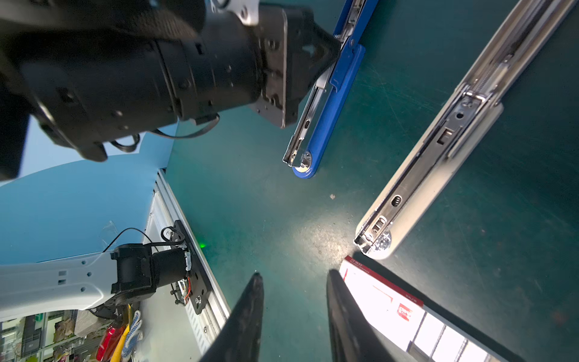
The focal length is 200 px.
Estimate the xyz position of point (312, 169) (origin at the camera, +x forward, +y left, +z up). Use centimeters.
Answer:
(24.3, -2.7, -0.4)

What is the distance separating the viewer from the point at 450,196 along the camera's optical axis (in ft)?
0.534

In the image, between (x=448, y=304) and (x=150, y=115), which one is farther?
(x=448, y=304)

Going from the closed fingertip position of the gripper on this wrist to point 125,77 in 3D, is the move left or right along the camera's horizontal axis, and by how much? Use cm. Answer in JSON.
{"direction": "left", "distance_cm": 7.4}

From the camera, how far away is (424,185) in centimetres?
16.5

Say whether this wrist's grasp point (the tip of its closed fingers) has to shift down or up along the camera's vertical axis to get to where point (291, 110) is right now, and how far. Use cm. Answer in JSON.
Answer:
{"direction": "up", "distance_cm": 8.6}

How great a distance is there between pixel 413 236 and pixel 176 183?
0.547 meters

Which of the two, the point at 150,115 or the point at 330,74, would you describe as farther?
the point at 330,74

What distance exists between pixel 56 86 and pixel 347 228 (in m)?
0.225

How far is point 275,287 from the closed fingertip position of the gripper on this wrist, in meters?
0.212

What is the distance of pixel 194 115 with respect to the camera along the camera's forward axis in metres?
0.120

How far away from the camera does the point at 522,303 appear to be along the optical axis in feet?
0.439

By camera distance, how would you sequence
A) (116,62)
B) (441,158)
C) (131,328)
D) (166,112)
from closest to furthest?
(116,62)
(166,112)
(441,158)
(131,328)

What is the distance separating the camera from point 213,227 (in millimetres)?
397

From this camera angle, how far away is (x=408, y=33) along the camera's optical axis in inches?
7.48

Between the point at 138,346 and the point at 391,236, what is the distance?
2.831 feet

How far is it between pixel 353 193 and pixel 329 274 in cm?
13.4

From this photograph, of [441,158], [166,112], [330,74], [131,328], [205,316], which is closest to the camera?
[166,112]

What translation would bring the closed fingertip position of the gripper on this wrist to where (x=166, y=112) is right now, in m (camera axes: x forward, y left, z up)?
(0.015, 0.066, 0.077)

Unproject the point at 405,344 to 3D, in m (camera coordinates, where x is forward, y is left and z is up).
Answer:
(0.166, -0.093, -0.136)

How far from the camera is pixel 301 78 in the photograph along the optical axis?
13.4 cm

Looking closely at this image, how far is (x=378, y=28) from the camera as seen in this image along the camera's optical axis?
0.209 metres

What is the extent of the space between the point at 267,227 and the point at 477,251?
0.227 m

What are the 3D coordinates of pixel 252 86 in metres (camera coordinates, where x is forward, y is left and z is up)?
(0.133, 0.025, 0.049)

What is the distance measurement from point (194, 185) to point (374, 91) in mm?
416

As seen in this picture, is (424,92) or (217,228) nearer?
(424,92)

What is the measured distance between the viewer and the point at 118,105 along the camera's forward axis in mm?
94
